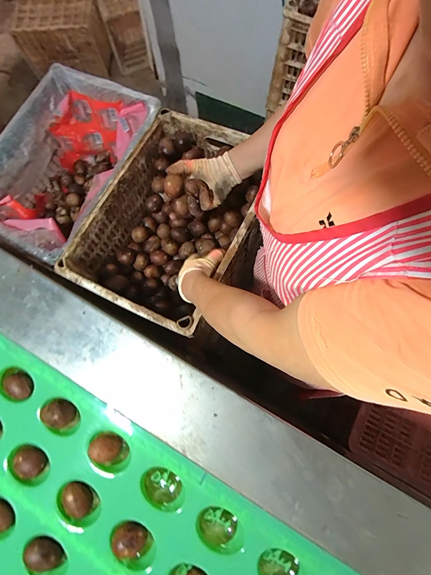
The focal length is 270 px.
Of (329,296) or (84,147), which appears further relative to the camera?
(84,147)

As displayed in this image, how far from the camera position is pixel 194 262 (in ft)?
1.684

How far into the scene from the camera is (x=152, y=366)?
440 mm

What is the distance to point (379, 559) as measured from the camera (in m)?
0.358

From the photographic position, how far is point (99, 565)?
1.264 ft

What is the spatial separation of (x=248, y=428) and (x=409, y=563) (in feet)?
0.866

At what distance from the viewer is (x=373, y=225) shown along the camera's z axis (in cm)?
16.1

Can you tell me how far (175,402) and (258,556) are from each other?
0.238m

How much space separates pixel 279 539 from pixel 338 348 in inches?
14.61

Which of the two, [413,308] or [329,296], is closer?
[413,308]

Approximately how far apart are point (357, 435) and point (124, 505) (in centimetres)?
58.4

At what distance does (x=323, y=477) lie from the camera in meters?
0.387

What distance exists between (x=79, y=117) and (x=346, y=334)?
0.870 meters

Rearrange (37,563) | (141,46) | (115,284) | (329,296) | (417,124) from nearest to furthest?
1. (417,124)
2. (329,296)
3. (37,563)
4. (115,284)
5. (141,46)

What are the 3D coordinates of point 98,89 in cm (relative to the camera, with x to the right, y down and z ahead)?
(-28.4, -48.0, 66.1)

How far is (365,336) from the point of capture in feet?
0.537

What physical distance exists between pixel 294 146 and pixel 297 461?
1.356 ft

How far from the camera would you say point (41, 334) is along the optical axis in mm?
454

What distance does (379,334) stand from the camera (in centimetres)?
15.6

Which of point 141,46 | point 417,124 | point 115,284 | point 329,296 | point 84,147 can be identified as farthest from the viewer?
point 141,46

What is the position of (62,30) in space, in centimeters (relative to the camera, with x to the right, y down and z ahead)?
(-84.7, -142.4, 151.2)

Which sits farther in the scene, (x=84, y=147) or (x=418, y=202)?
(x=84, y=147)

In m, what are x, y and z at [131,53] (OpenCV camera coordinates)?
(-0.546, -1.522, 1.776)
